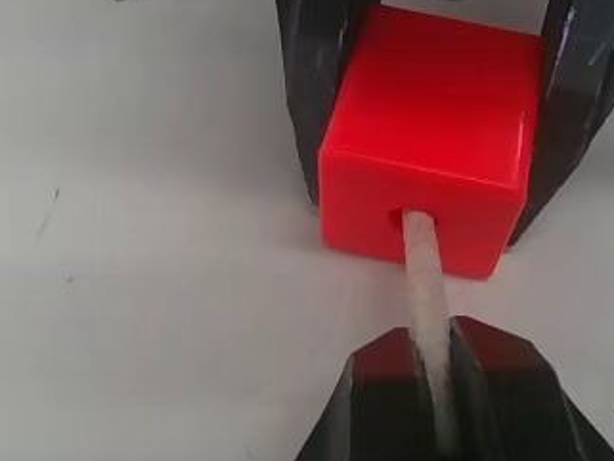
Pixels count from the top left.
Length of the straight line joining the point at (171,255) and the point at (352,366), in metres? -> 0.050m
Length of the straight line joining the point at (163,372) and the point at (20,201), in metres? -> 0.040m
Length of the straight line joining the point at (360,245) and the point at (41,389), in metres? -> 0.053m
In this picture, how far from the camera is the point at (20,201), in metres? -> 0.130m
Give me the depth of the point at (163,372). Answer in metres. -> 0.114m
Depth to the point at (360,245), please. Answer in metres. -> 0.119m
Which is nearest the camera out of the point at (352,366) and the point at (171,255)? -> the point at (352,366)
